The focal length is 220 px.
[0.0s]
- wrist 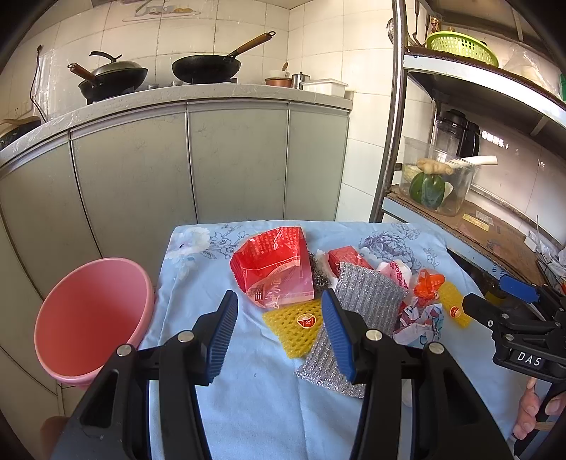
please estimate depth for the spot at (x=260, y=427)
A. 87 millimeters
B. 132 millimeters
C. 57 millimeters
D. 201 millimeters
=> B.
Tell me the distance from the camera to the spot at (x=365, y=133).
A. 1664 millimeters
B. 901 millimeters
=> B.
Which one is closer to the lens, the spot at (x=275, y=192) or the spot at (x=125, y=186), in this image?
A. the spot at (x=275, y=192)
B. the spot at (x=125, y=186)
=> B.
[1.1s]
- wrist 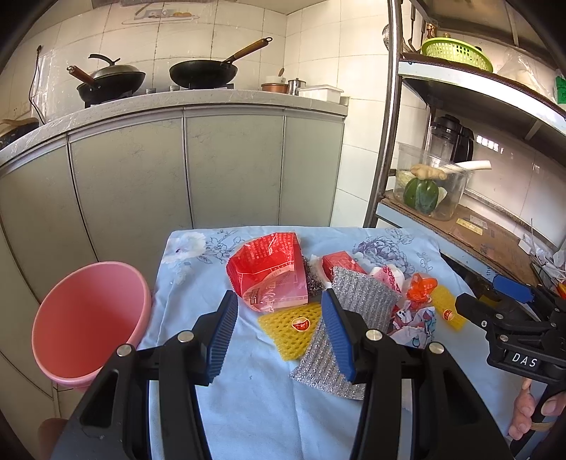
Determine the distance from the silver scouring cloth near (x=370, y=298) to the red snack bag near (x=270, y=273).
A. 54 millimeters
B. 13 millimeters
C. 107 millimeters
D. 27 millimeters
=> C.
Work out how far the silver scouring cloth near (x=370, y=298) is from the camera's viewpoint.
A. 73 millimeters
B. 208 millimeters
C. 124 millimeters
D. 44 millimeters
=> B.
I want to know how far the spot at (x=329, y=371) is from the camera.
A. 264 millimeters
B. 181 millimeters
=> B.
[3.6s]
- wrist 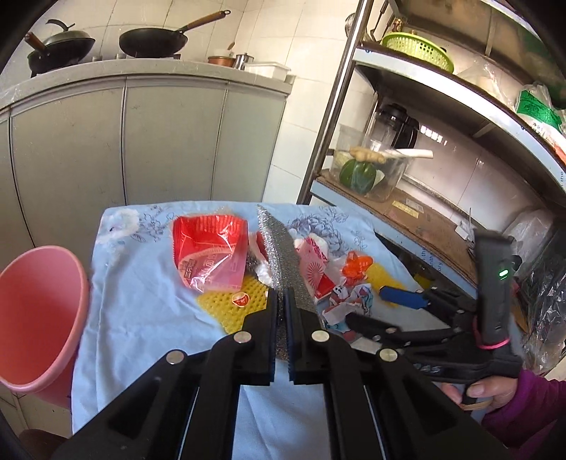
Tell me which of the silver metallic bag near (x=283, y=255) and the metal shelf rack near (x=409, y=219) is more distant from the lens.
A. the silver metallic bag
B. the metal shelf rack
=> B.
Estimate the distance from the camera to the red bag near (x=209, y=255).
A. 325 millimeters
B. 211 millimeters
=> B.
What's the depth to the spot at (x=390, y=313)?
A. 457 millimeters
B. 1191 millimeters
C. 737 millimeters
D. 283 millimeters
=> D.
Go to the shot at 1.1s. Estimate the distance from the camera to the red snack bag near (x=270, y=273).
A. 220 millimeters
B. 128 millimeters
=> A.
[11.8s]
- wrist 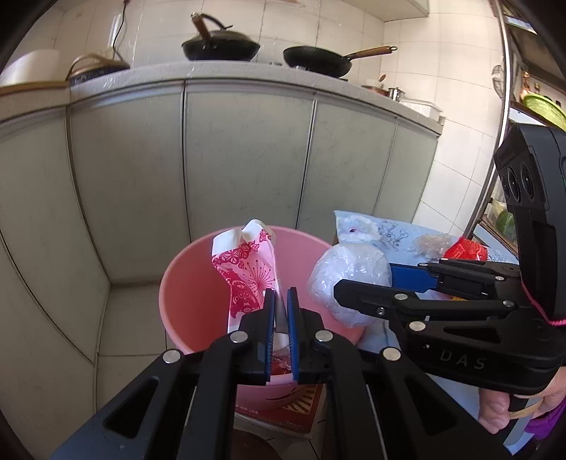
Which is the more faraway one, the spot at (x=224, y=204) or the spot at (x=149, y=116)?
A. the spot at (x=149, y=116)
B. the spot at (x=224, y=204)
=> B.
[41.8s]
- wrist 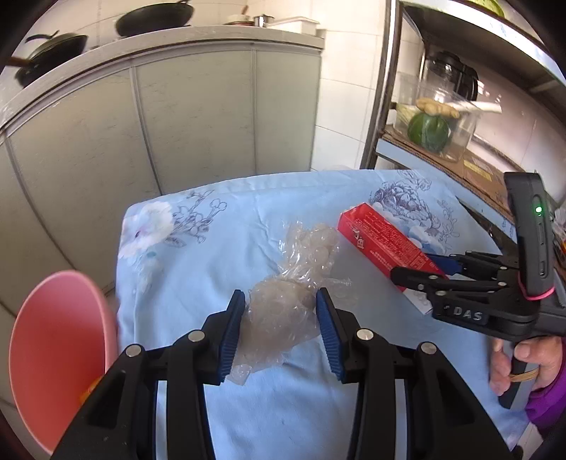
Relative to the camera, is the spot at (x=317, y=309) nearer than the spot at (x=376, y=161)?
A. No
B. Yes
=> B.
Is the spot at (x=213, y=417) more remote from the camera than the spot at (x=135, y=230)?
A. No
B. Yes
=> A.
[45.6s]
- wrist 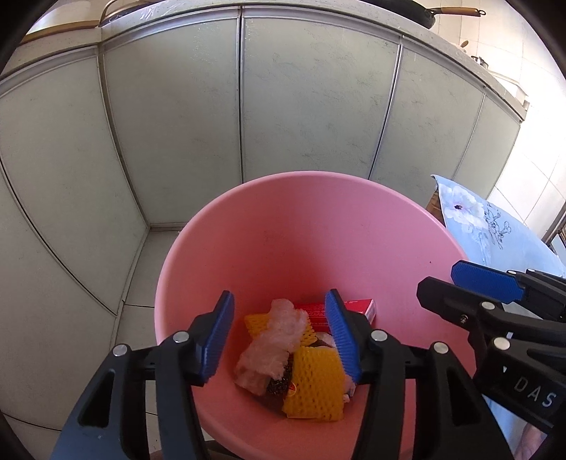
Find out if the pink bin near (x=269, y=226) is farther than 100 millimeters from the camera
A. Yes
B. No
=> A.
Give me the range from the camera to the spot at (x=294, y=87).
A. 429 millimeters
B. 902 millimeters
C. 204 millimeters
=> A.
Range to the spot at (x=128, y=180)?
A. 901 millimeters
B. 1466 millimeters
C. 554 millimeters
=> C.
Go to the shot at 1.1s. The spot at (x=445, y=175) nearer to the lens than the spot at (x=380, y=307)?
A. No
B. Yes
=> A.
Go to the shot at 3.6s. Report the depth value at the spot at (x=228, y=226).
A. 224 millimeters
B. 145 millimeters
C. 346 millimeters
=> A.
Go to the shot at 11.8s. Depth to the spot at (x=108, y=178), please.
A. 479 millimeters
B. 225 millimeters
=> A.
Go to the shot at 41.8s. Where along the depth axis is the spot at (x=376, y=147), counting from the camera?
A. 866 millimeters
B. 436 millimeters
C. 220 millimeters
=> B.
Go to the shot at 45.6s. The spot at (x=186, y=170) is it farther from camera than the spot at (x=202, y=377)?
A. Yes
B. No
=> A.
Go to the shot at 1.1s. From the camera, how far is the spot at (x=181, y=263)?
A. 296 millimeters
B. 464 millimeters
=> A.
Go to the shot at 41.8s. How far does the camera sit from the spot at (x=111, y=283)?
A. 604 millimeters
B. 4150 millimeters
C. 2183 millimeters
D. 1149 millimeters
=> A.
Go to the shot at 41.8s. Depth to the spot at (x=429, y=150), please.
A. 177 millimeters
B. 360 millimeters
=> B.
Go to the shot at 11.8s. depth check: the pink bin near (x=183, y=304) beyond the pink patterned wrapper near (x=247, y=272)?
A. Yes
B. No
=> A.
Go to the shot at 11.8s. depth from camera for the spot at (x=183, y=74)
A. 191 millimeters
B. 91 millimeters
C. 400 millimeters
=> C.
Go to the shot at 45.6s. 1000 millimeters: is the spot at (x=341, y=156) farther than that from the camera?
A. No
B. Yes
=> A.
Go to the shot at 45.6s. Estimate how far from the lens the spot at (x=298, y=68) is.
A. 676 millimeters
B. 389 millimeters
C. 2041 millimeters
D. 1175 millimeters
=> B.
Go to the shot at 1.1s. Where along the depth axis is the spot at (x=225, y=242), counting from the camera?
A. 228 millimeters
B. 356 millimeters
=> B.
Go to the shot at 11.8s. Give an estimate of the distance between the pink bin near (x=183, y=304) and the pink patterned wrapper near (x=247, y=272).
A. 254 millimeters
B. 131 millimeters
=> B.
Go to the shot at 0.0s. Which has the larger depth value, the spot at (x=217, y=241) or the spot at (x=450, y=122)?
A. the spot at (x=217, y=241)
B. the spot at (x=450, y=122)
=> B.
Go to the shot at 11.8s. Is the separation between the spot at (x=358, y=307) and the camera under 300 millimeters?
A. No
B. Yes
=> B.
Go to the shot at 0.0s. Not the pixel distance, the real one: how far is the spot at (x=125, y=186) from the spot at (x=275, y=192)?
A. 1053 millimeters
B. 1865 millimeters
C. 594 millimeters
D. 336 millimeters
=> C.
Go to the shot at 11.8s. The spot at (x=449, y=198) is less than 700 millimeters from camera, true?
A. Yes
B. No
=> B.
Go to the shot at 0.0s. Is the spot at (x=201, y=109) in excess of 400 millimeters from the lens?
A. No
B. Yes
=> B.
